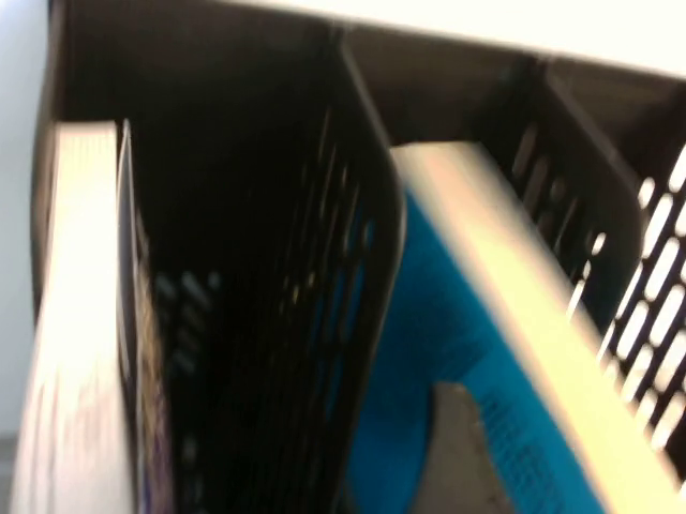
Camera-to-spot at pixel [35, 399] range?
around 116 millimeters
Which has the larger distance to the camera, the spot at pixel [64, 320] or the spot at pixel [261, 116]?
the spot at pixel [261, 116]
What's the depth to the spot at pixel [276, 91]?
around 253 millimeters
What distance separates the spot at pixel [471, 424] from the camera?
around 95 millimeters
Is the spot at pixel [177, 55] at less than 93 millimeters from the camera?
no
From the camera, how far is the spot at pixel [36, 369]?
around 120 millimeters
